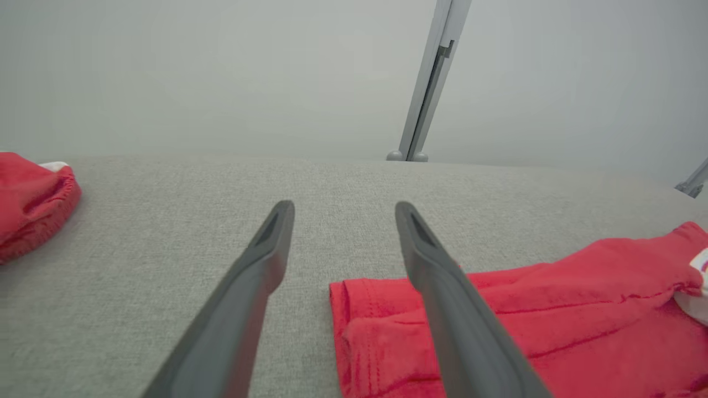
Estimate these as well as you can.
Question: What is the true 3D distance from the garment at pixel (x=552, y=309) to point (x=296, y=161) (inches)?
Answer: I get 11.7 in.

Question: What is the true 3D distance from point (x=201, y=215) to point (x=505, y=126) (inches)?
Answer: I get 28.0 in.

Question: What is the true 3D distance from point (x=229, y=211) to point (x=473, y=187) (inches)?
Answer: I get 10.9 in.

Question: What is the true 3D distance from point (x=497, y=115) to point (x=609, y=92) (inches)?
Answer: I get 11.9 in.

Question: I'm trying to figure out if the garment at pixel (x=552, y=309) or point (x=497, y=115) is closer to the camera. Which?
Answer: It's the garment at pixel (x=552, y=309).

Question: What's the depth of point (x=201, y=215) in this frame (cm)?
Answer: It's about 23.4 cm away.

